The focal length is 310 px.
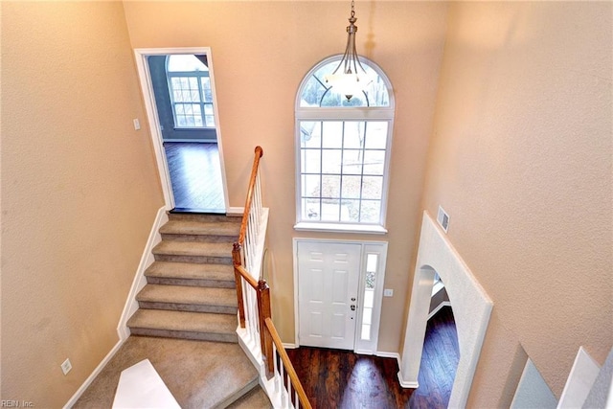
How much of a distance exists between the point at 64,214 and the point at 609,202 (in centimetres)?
371

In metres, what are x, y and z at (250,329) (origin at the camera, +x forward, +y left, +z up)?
(3.14, 0.57, -1.26)

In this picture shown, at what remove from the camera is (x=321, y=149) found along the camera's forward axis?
4090 millimetres

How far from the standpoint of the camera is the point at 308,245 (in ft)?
14.9

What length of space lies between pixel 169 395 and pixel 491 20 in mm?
3850

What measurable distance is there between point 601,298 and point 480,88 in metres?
1.82

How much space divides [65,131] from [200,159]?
13.6 feet

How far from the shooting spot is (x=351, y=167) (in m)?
4.16

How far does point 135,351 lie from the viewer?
11.2 feet

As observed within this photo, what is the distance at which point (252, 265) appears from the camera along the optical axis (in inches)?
138

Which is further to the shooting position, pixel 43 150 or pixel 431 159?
pixel 431 159

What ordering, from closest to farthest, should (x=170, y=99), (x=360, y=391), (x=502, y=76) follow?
(x=502, y=76) → (x=360, y=391) → (x=170, y=99)

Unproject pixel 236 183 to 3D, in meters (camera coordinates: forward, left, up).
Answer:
(4.20, 0.96, 0.29)

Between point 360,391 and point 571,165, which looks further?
point 360,391

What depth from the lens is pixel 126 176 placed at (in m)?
3.58

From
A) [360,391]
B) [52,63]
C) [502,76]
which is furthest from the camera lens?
[360,391]

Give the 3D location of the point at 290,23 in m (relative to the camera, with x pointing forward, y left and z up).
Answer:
(3.43, 0.18, 2.01)

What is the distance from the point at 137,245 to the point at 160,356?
1315mm

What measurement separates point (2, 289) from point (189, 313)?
1761mm

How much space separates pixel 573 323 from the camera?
1501mm

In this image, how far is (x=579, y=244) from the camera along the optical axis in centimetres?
147

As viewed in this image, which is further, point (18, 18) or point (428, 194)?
point (428, 194)

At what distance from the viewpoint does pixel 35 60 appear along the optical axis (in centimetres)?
246
